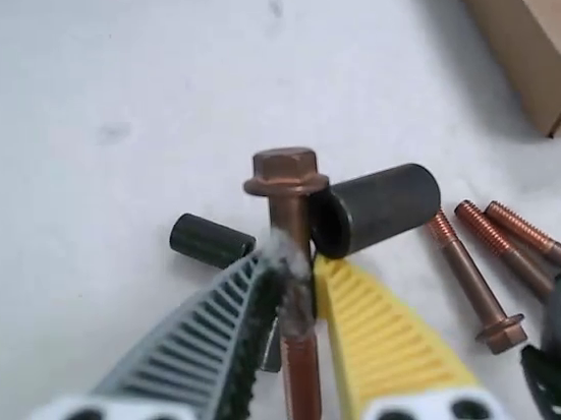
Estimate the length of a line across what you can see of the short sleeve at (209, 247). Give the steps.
True span ≈ 1.8 cm
Endpoints: (204, 263), (218, 223)
Span in pixels = √((218 - 204)² + (263 - 223)²) = 42 px
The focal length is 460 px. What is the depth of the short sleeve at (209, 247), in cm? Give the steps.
Depth = focal length × true span / span in pixels = 460 × 1.8 / 42 = 19.7 cm
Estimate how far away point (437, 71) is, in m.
0.255
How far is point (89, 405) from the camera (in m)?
0.074
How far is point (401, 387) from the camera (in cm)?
7.7
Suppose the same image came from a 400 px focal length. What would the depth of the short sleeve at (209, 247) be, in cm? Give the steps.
Depth = focal length × true span / span in pixels = 400 × 1.8 / 42 = 17.1 cm
